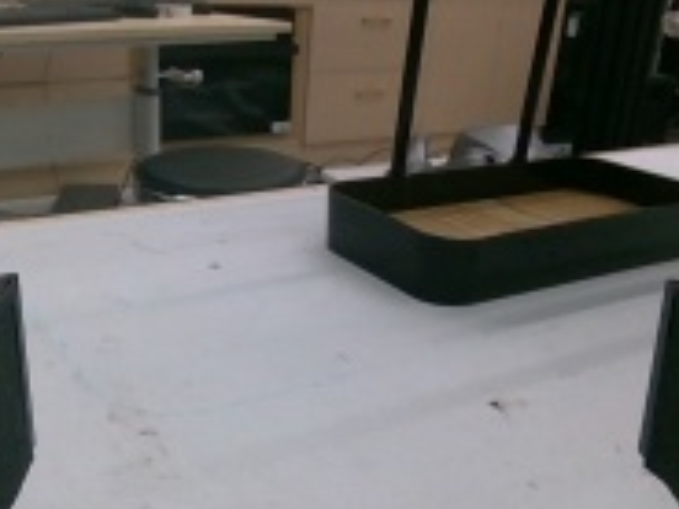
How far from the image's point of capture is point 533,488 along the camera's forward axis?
228mm

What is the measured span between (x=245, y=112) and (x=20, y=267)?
8.595ft

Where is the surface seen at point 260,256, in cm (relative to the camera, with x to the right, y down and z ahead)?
(-3.9, 0.1, 38.5)

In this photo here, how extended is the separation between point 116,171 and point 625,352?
2404mm

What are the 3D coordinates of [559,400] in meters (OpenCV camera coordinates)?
(0.073, 0.050, 0.278)

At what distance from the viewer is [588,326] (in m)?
0.338

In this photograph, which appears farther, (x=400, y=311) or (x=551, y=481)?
(x=400, y=311)

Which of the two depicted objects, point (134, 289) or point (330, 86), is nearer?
point (134, 289)

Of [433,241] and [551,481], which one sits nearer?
[551,481]

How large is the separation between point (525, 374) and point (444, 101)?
3.037 metres

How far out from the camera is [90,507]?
0.202 metres

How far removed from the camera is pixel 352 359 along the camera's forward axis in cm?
29.4

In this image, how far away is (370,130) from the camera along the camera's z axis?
315.5cm

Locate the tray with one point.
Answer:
(529,230)

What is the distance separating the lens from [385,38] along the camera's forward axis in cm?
304.8

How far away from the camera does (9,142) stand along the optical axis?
1.801 meters

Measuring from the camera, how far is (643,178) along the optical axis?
1.563 feet

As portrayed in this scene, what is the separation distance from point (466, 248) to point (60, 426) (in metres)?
0.179
